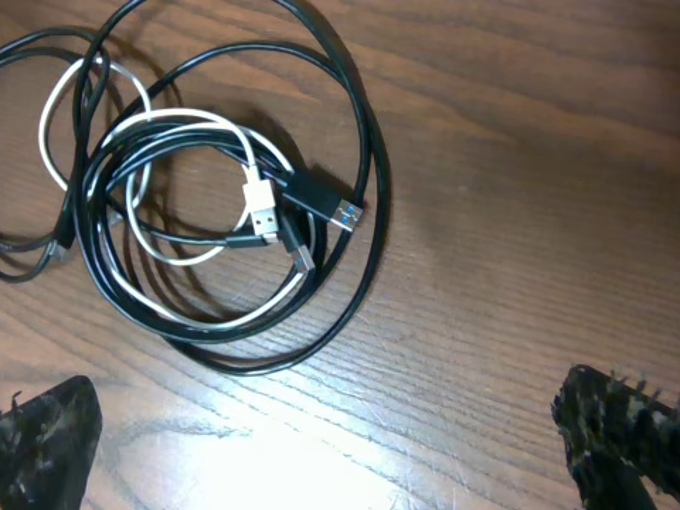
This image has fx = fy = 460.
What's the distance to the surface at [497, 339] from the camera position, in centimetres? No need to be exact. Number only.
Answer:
22
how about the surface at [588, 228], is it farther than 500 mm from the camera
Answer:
no
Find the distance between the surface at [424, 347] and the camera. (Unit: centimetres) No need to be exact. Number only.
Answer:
23
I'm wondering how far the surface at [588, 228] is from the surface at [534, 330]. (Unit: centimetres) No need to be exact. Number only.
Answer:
5
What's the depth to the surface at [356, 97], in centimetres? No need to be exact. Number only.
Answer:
23
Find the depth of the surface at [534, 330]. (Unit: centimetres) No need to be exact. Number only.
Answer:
22
